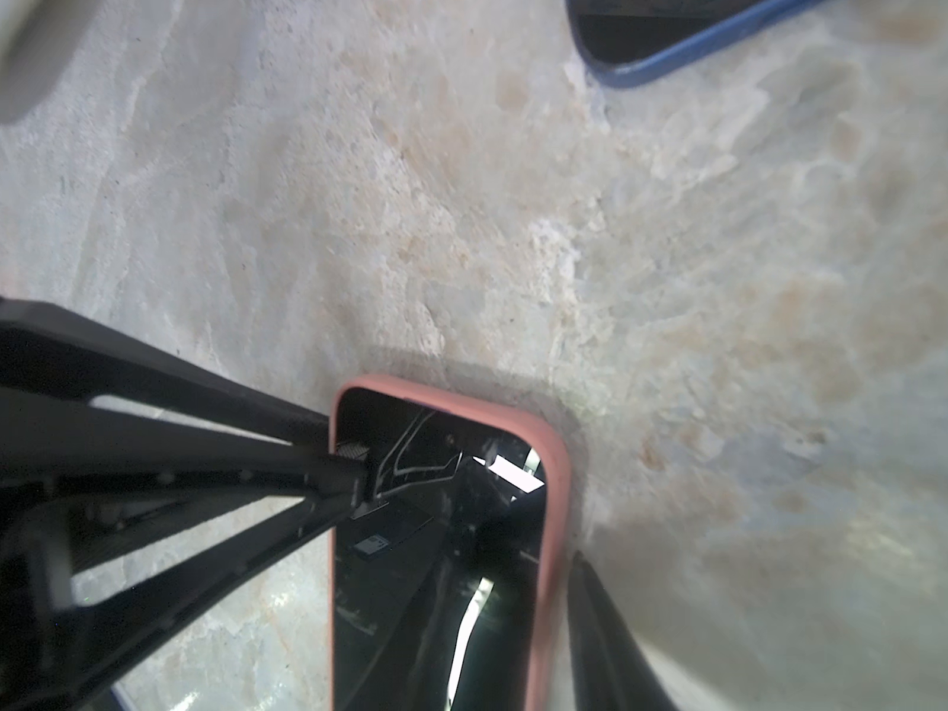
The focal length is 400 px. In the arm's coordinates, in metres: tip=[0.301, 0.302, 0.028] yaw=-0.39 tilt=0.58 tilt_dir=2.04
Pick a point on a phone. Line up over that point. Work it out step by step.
Phone: pixel (423, 643)
Spot straight below the gripper: (513, 573)
Gap right in the image: about -0.002 m
Gap up in the image: about 0.007 m, ignoring height (the point only appears below the landing spot because of the viewpoint)
Image right, in the arm's axes = (cos(yaw), sin(yaw)) = (cos(-0.39), sin(-0.39)) = (0.925, -0.380)
Image up, in the arm's axes = (-sin(yaw), cos(yaw)) = (0.380, 0.925)
Move = gap right * image right + gap up * image up = -0.002 * (0.925, -0.380) + 0.007 * (0.380, 0.925) = (0.001, 0.007) m
New position = tip + move = (0.301, 0.302) + (0.001, 0.007) = (0.302, 0.309) m
Length of the move = sqrt(0.001^2 + 0.007^2) = 0.007 m
Lined up before the move (within 0.02 m)? 0.007 < 0.02, so yes
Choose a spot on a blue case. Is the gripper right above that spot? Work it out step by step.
Blue case: pixel (620, 80)
Spot straight below the gripper: (513, 573)
Gap right in the image: about 0.022 m
Gap up in the image: about 0.103 m
Image right, in the arm's axes = (cos(yaw), sin(yaw)) = (cos(-0.39), sin(-0.39)) = (0.925, -0.380)
Image up, in the arm's axes = (-sin(yaw), cos(yaw)) = (0.380, 0.925)
Move = gap right * image right + gap up * image up = 0.022 * (0.925, -0.380) + 0.103 * (0.380, 0.925) = (0.059, 0.087) m
New position = tip + move = (0.301, 0.302) + (0.059, 0.087) = (0.360, 0.389) m
Length of the move = sqrt(0.059^2 + 0.087^2) = 0.105 m
Lined up (within 0.02 m)? 0.105 >= 0.02, so no
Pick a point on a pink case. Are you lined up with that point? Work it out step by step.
Pink case: pixel (513, 420)
Spot straight below the gripper: (513, 573)
Gap right in the image: about 0.000 m
Gap up in the image: about 0.036 m
Image right, in the arm's axes = (cos(yaw), sin(yaw)) = (cos(-0.39), sin(-0.39)) = (0.925, -0.380)
Image up, in the arm's axes = (-sin(yaw), cos(yaw)) = (0.380, 0.925)
Move = gap right * image right + gap up * image up = 0.000 * (0.925, -0.380) + 0.036 * (0.380, 0.925) = (0.014, 0.033) m
New position = tip + move = (0.301, 0.302) + (0.014, 0.033) = (0.315, 0.335) m
Length of the move = sqrt(0.014^2 + 0.033^2) = 0.036 m
Lined up (within 0.02 m)? 0.036 >= 0.02, so no
